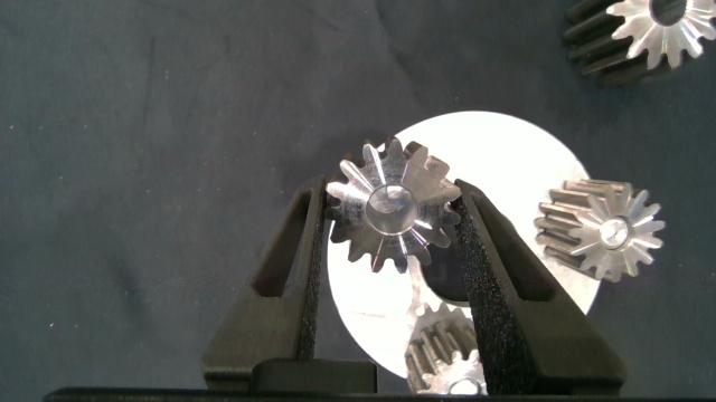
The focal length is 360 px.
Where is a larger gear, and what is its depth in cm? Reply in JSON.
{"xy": [392, 212], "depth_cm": 11.2}
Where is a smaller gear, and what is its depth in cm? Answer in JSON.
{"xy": [597, 225], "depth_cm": 15.1}
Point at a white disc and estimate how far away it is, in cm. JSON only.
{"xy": [500, 154], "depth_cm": 17.4}
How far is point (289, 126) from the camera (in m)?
0.171
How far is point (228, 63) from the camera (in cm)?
16.5
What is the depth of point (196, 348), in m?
0.180
